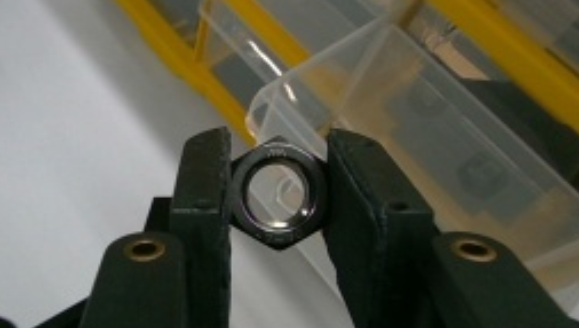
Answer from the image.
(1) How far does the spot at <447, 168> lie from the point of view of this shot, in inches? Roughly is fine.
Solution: around 10 in
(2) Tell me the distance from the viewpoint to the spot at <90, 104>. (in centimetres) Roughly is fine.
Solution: around 37 cm
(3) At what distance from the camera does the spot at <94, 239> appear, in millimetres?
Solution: around 324 mm
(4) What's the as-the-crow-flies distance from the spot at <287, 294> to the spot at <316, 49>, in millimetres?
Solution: around 167 mm
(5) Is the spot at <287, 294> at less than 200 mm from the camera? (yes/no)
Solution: no
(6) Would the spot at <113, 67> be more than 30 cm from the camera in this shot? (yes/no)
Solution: yes
